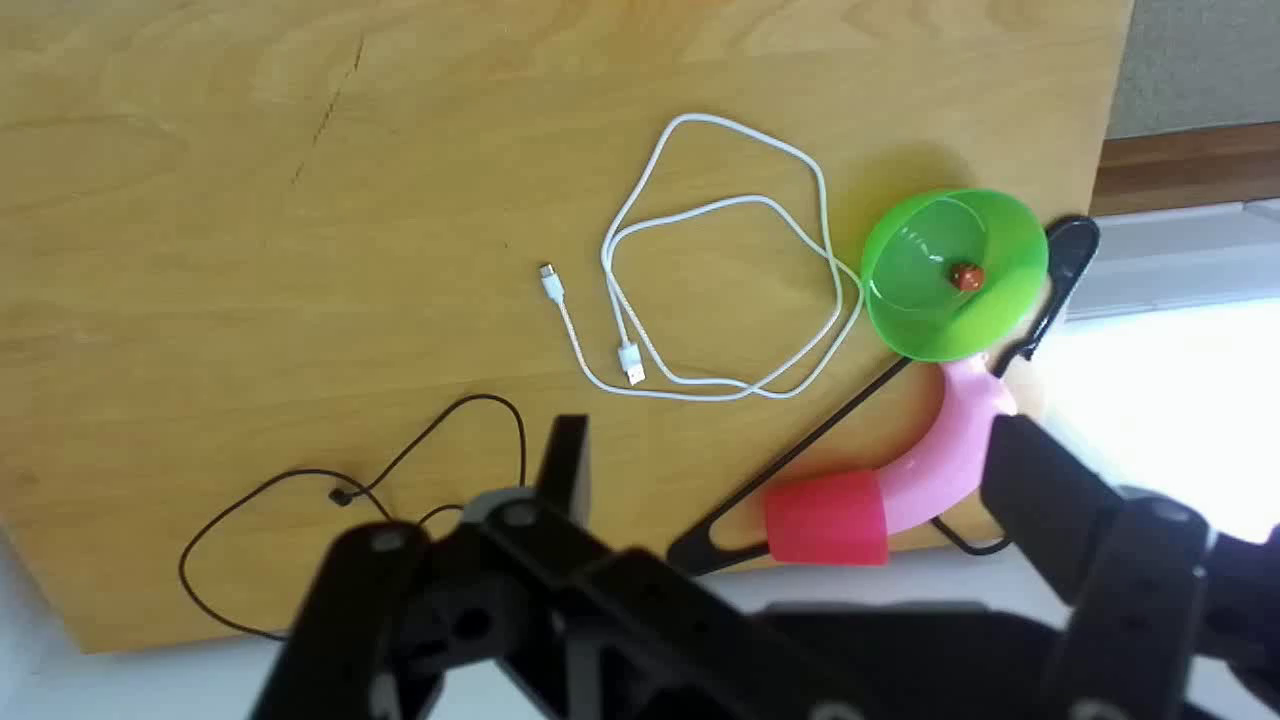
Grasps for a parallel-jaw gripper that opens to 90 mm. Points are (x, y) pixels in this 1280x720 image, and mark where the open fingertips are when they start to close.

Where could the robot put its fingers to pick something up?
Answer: [[851, 211], [908, 242]]

